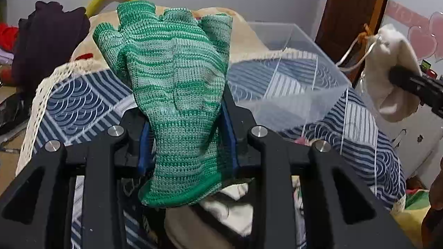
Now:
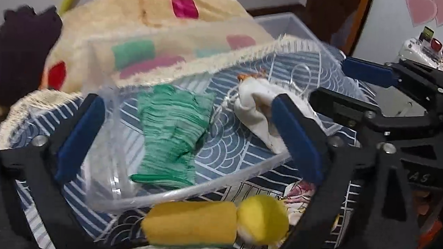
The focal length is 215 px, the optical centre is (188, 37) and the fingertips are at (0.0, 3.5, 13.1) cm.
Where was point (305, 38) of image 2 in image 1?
[306, 50]
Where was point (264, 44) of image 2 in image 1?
[271, 51]
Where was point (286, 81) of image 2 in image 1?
[288, 76]
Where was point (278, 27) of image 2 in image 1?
[284, 35]
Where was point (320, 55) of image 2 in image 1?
[317, 61]
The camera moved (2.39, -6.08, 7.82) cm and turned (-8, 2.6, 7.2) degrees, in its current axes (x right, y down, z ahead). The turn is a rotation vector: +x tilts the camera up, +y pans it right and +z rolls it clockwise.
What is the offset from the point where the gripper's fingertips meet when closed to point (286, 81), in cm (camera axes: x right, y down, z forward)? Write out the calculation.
Match in image 1: (288, 76)
Lens distortion: large, but it mostly cancels out here
With the camera's turn undone = (288, 76) rotated by (8, -2.6, -7.2) degrees = (277, 33)
Shift in y = 33 - 81 = -48 px
Pixels from centre = 33 - 37 = -4 px
Depth = (focal length * move down - pixels from centre * move ahead) / shift = (215 * (-6.08) - (-4) * 7.82) / (-48) = (-1307.2 - (-31.28)) / (-48) = -1275.92 / (-48) = 26.6 cm
Right of the camera ≈ 13.2 cm
Down from the camera ≈ 5.9 cm
From the fingertips = (right, down, depth) - fingertips = (13.2, 5.9, 26.6) - (0.0, 3.5, 13.1) = (13.2, 2.4, 13.5) cm
Between the fingers? no
